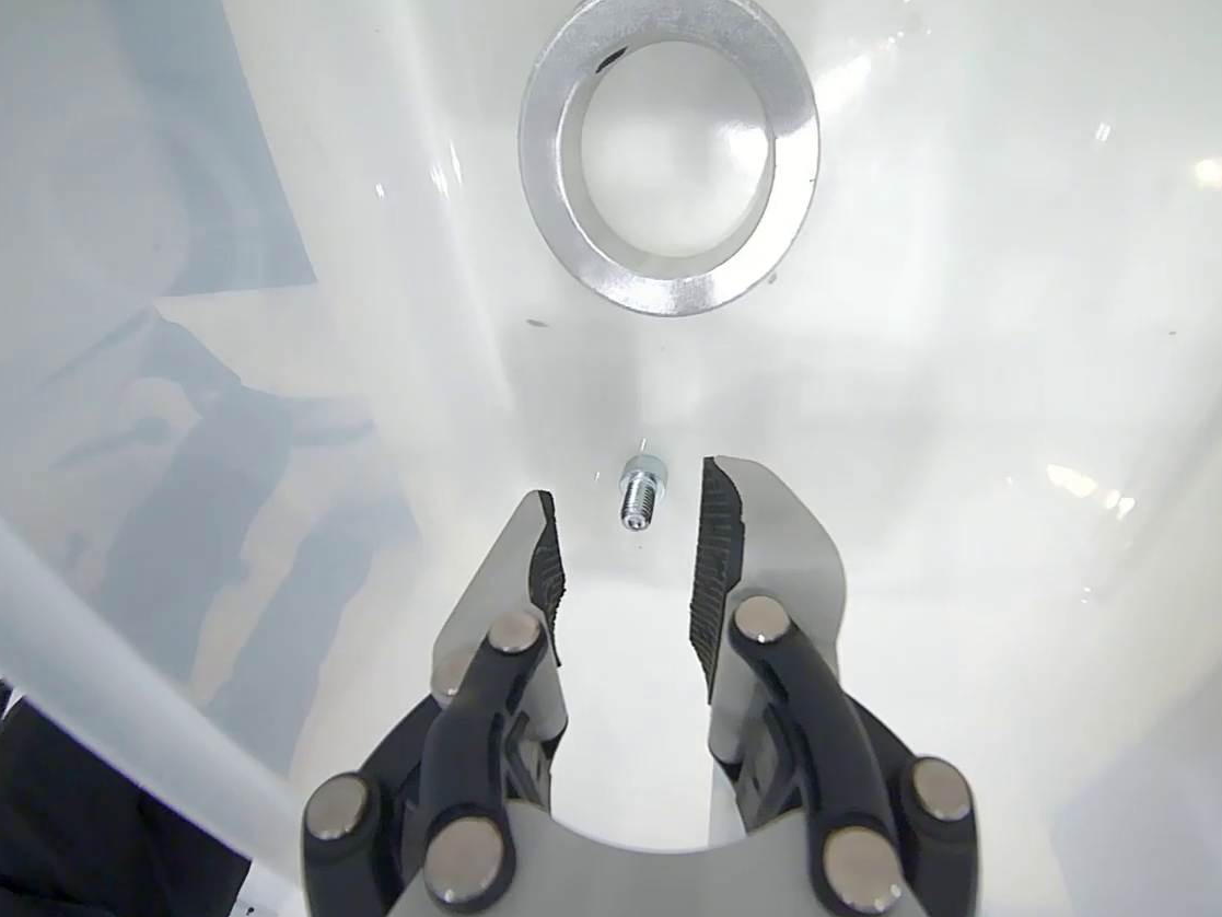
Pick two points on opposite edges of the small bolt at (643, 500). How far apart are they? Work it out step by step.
Physical span ≈ 2.1 cm
Opposite edges: (643, 453), (643, 530)
Span in the image = 530 - 453 = 77 px
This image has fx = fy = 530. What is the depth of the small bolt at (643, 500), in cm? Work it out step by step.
Depth = focal length · physical span / span in the image = 530 · 2.1 / 77 = 14.5 cm
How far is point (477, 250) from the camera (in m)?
0.113
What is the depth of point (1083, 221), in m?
0.095
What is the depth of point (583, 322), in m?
0.121
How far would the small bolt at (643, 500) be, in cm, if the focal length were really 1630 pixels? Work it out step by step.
Depth = focal length · physical span / span in the image = 1630 · 2.1 / 77 = 44.5 cm
